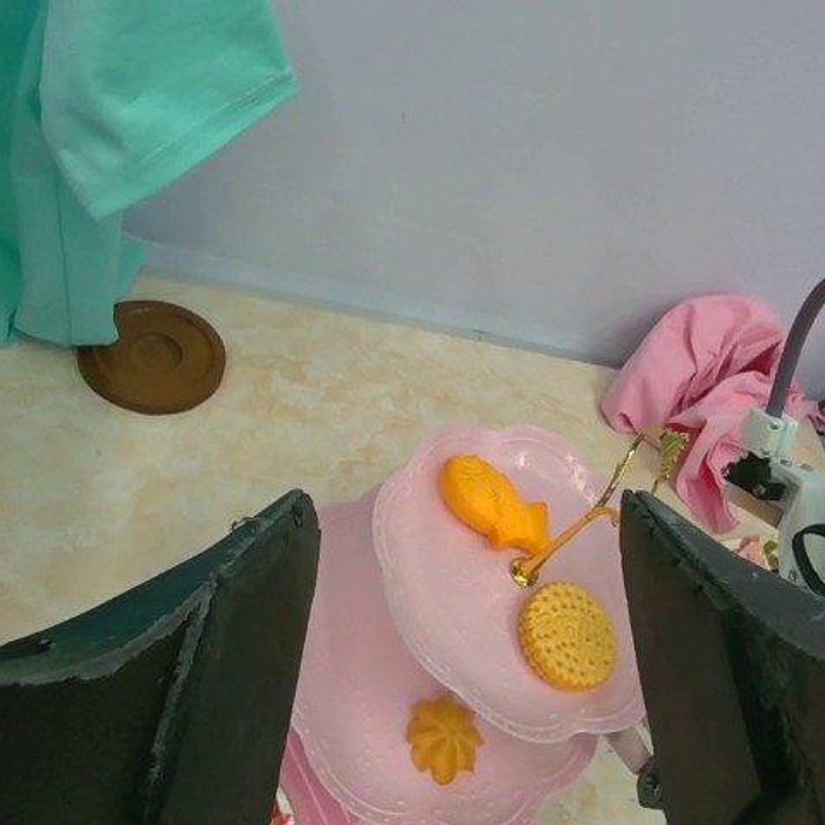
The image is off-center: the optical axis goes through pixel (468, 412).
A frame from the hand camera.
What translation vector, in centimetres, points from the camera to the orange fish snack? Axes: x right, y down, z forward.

(1.1, 4.1, 34.2)

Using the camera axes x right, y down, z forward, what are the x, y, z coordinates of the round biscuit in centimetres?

(4.4, 9.8, 32.7)

